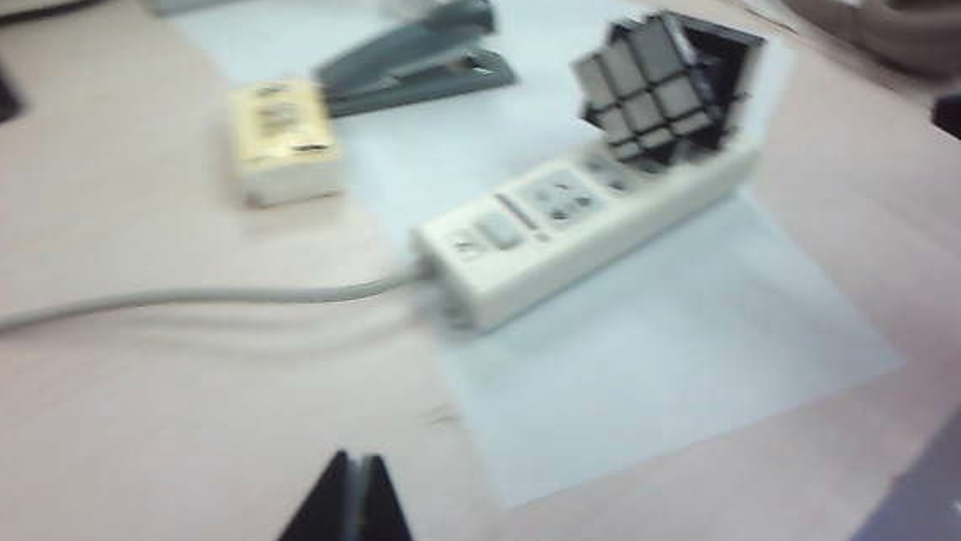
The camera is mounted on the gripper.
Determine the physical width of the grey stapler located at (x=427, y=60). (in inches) 1.9 in
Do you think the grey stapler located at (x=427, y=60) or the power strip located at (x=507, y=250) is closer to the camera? the power strip
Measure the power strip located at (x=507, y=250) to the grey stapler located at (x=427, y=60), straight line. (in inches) 6.5 in
